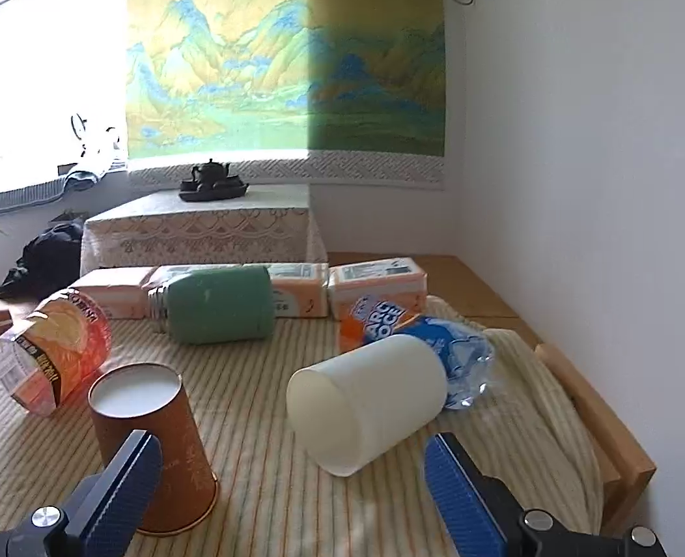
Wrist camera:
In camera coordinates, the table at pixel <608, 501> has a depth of 25.1 cm.
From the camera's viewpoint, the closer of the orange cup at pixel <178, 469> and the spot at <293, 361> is the orange cup at pixel <178, 469>.
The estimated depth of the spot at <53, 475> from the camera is 20.0 cm.
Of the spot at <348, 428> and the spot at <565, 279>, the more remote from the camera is the spot at <565, 279>.
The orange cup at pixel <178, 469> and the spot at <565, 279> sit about 109.8 cm from each other.
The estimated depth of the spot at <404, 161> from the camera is 174.0 cm.
